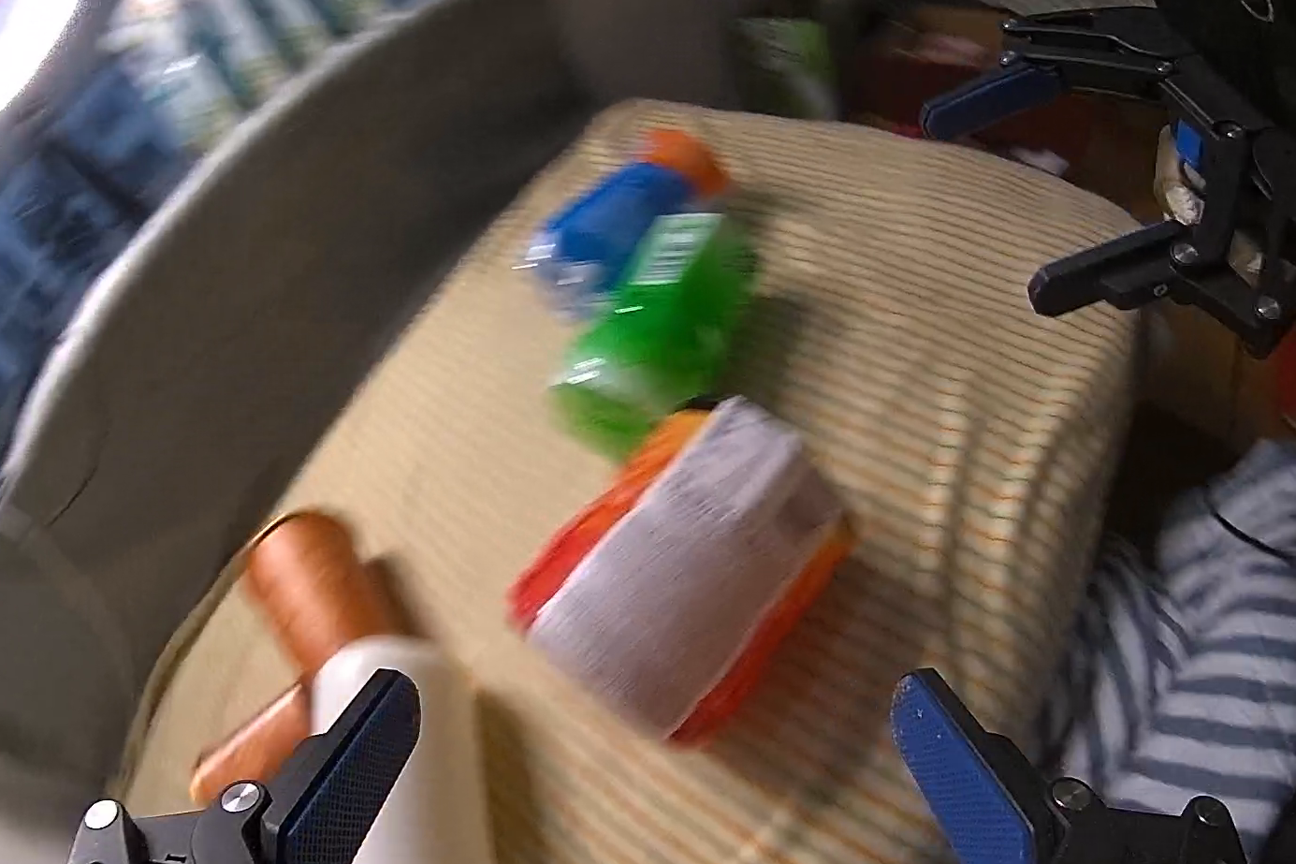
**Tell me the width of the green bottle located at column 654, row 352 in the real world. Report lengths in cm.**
5.7 cm

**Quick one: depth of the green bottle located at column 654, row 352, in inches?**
8.8 in

